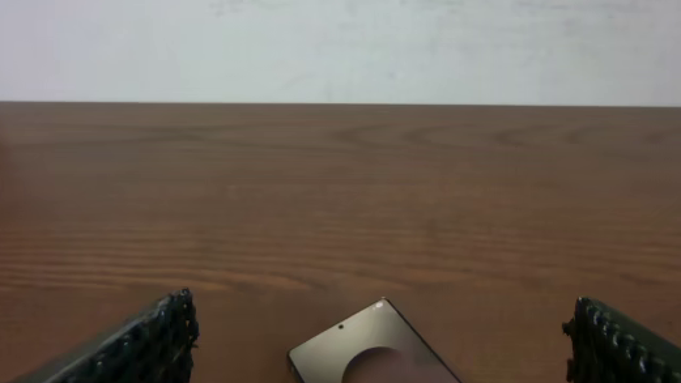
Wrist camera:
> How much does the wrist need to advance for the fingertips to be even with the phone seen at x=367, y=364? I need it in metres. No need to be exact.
approximately 0.11m
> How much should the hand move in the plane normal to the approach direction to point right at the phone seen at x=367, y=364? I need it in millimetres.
14mm to the left, then 143mm down
